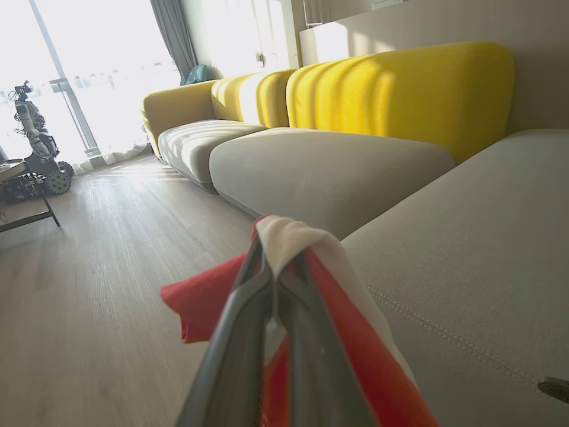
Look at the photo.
Range to the surface at <414, 343> in centimetres? A rough figure will do. Just the number.
=> 45
What's the depth of the surface at <66, 149> in this frame in centimetres? A rough figure will do. Just the number.
=> 304
Pick the farther one: the surface at <105, 161> or the surface at <553, 119>.
=> surface at <105, 161>
The surface at <47, 308> or the surface at <250, 63>: which one is farther away from the camera?
=> surface at <250, 63>
